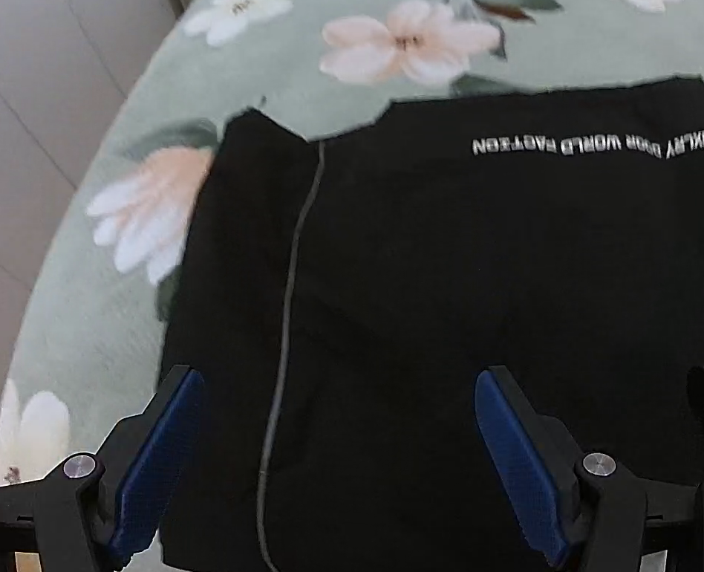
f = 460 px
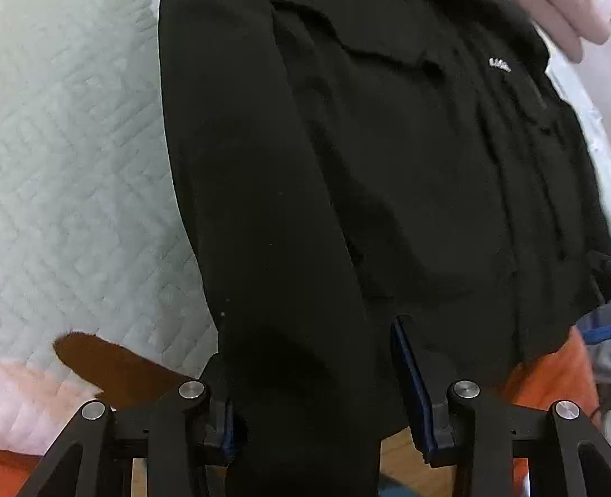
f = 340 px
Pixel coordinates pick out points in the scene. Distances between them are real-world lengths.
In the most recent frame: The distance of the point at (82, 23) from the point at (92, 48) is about 0.025 metres.
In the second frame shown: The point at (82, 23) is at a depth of 0.130 metres.
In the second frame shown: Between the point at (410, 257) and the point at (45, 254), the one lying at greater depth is the point at (410, 257).
